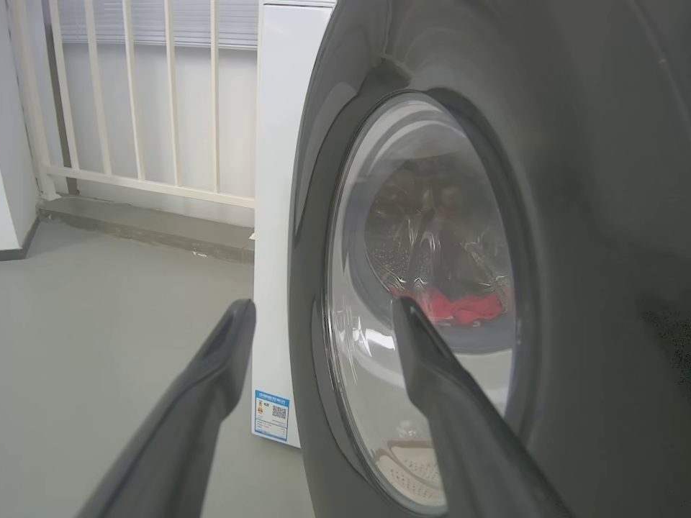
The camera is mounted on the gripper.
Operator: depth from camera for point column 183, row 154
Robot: 1260 mm.
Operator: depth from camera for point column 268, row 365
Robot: 593 mm.
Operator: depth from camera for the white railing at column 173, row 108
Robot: 1200 mm.
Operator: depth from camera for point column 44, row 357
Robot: 765 mm.
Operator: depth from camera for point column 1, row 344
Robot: 780 mm.
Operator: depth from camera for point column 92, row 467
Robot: 560 mm.
